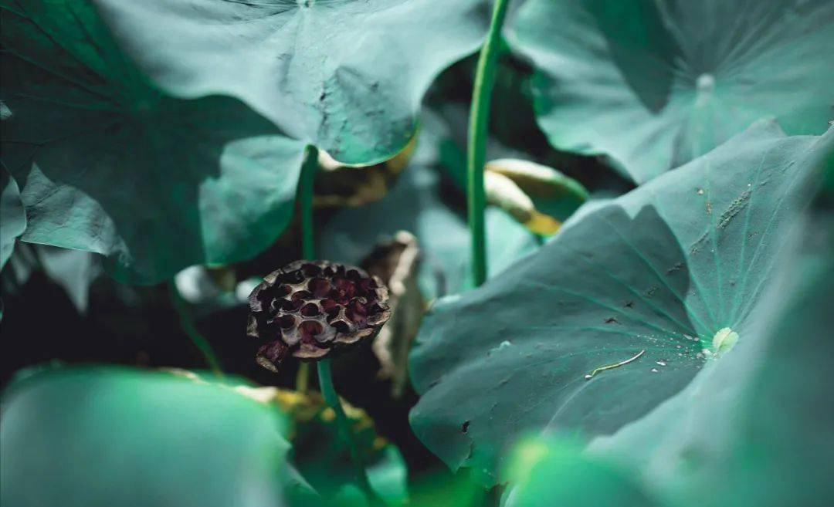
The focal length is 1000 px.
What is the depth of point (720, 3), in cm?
89.0
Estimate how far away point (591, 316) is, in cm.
75.5
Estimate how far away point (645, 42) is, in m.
0.921
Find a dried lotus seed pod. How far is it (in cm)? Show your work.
Position in the image: (314, 310)
Endpoints: (248, 327), (386, 293)
Apparent span = sqrt((386 - 248)^2 + (327 - 293)^2) = 142 px
Actual span: about 9.5 cm
Depth = focal length * actual span / apparent span = 1000 * 9.5 / 142 = 66.9 cm
